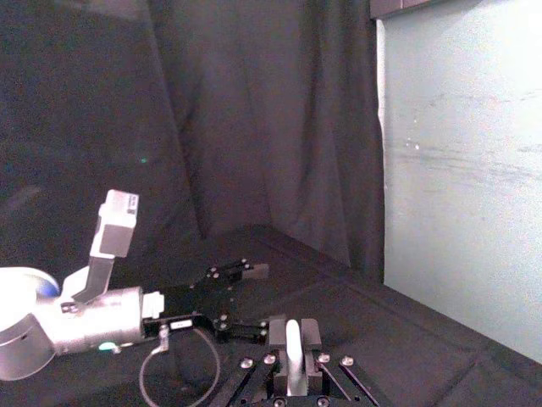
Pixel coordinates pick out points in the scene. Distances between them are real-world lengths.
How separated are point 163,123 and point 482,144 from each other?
656 millimetres

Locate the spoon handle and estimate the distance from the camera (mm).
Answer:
(293,354), 137 mm

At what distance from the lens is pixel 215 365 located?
436 mm

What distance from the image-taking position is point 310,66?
780 millimetres

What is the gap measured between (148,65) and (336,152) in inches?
18.81

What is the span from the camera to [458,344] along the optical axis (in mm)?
422

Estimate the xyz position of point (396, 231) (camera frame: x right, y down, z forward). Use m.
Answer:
(0.339, 0.072, 0.894)

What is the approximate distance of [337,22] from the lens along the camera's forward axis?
2.485 feet

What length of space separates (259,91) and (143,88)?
0.254 meters

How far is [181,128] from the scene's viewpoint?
73.9cm

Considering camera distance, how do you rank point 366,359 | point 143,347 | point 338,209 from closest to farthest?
point 366,359, point 143,347, point 338,209

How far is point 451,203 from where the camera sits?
0.744 meters

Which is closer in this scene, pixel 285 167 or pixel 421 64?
pixel 421 64

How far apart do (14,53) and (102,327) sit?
541 mm

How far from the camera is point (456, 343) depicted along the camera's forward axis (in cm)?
42.4

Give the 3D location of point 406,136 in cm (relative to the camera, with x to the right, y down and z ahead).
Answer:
(32.6, -16.3, 79.9)

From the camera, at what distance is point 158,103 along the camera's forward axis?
697 mm

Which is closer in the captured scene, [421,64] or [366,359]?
[366,359]
